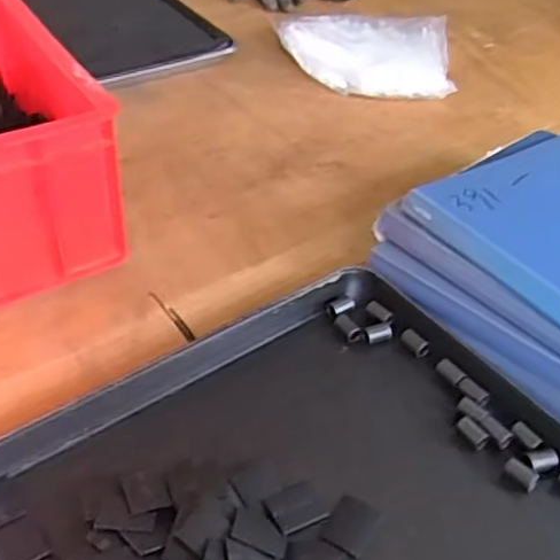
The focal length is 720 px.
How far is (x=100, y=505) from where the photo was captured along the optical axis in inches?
17.16

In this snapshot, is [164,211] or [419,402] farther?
[164,211]

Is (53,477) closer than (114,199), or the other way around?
(53,477)

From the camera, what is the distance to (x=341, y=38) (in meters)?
0.873

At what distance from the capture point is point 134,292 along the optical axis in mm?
597

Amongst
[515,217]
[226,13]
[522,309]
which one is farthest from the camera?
[226,13]

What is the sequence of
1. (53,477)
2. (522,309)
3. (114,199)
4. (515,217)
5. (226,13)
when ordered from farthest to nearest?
(226,13) → (515,217) → (114,199) → (522,309) → (53,477)

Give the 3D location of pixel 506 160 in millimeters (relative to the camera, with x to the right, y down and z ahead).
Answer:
(211, -112, 658)

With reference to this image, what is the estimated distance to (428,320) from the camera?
54.3cm

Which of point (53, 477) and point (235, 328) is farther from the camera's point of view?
point (235, 328)

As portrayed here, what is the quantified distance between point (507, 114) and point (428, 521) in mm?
541

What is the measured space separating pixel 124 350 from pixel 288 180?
0.253 m

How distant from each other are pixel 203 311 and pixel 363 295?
0.128 metres

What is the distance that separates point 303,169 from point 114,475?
1.231 feet

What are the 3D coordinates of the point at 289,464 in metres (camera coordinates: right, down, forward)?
(0.007, 0.119, 0.473)

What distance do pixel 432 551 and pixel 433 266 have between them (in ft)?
0.709

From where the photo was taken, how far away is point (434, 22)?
94.6cm

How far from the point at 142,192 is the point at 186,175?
0.047 m

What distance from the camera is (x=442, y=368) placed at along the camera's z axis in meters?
0.529

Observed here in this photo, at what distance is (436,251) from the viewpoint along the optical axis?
0.559 meters

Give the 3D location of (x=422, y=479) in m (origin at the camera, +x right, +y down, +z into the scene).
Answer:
(0.091, 0.126, 0.462)

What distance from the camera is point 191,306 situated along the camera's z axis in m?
0.583

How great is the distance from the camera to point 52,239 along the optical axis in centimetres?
55.5
